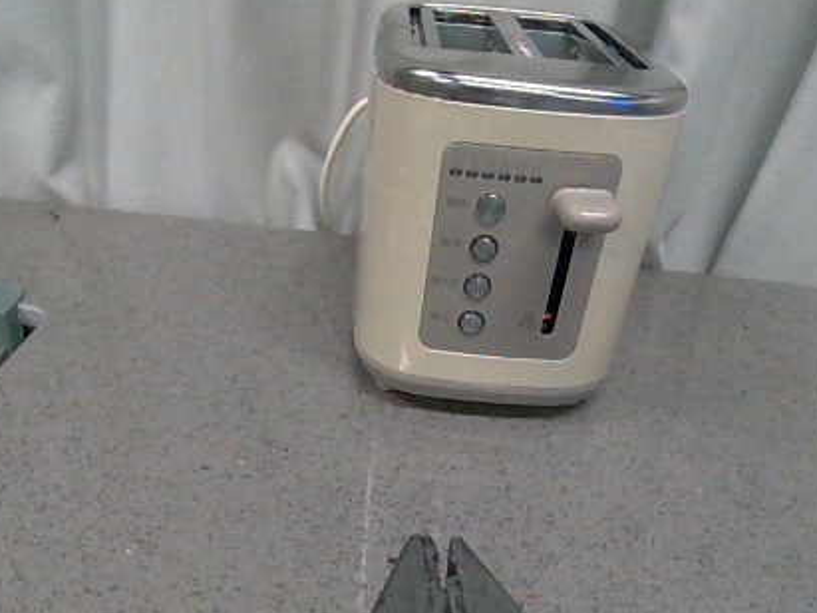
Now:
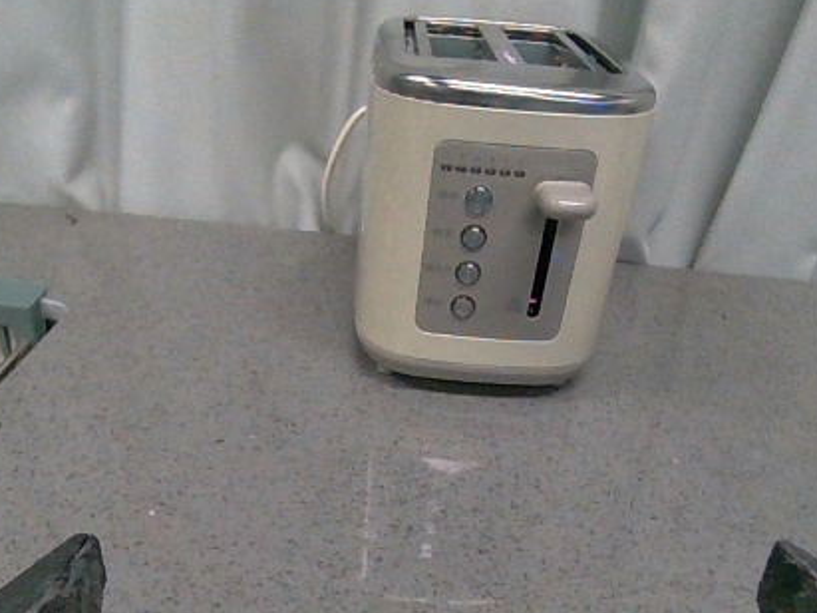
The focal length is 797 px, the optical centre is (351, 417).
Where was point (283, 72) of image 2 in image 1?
[279, 61]
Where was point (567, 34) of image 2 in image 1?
[585, 24]
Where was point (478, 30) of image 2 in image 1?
[489, 19]
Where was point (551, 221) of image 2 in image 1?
[570, 233]
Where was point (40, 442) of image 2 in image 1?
[10, 468]
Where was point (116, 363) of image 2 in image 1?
[96, 376]
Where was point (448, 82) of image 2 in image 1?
[457, 78]
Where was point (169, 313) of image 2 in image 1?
[155, 320]
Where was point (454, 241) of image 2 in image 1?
[463, 252]
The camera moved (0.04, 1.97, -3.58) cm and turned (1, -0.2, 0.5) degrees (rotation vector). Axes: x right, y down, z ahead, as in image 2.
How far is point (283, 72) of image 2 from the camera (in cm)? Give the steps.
Same point in image 1: (279, 61)
Lens distortion: small
Corrected for the turn = (279, 61) rotated by (-1, 0.2, -0.5) degrees = (279, 78)
Parallax in y = 78 - 72 = 6 px, too small to triangulate
Depth ≈ 65.6 cm
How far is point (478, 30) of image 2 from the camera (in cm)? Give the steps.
Same point in image 1: (489, 19)
Lens distortion: small
Corrected for the turn = (489, 19) rotated by (-1, 0.2, -0.5) degrees = (487, 35)
Parallax in x = 487 - 478 = 9 px, too small to triangulate
Depth ≈ 56.0 cm
